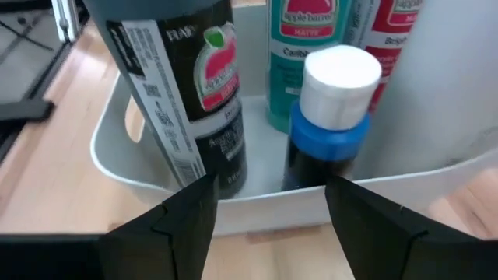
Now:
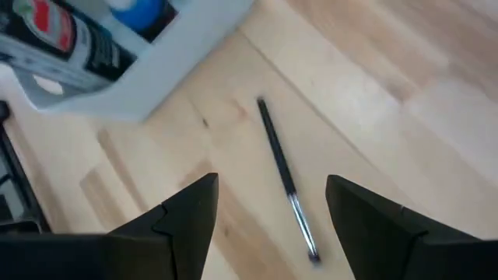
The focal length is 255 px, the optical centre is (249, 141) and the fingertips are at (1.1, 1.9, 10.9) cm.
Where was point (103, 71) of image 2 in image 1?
[209, 154]
